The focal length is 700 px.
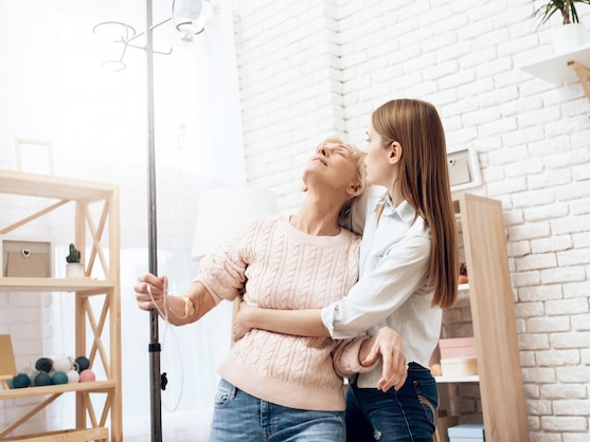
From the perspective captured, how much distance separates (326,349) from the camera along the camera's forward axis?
1.41 m

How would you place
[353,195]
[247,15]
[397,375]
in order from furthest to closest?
[247,15], [353,195], [397,375]

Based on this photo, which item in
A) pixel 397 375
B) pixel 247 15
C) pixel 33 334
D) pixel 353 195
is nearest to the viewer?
pixel 397 375

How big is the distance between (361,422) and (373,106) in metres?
2.50

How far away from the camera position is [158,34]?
147 inches

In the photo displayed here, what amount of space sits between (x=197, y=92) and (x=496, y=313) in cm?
195

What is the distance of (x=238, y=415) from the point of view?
54.7 inches

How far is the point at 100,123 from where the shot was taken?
330cm

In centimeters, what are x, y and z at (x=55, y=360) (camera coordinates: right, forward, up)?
(-89, 262, -52)

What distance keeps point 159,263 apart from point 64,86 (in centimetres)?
95

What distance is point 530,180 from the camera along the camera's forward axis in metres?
3.10

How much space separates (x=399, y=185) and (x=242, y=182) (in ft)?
8.27

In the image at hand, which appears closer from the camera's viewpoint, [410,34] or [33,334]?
[33,334]

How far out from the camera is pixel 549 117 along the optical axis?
306 centimetres

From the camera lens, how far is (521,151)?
3.14m

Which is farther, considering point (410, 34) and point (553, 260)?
point (410, 34)

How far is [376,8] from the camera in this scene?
12.3 ft

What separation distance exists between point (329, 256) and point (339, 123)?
2.38 m

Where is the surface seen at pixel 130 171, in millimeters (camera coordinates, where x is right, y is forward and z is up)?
(-786, 3371, 236)

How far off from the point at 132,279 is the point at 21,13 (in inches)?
50.2

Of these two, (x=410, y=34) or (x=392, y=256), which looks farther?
(x=410, y=34)

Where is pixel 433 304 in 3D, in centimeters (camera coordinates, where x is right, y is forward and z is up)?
(27, 139, -16)

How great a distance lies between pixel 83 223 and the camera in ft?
9.66
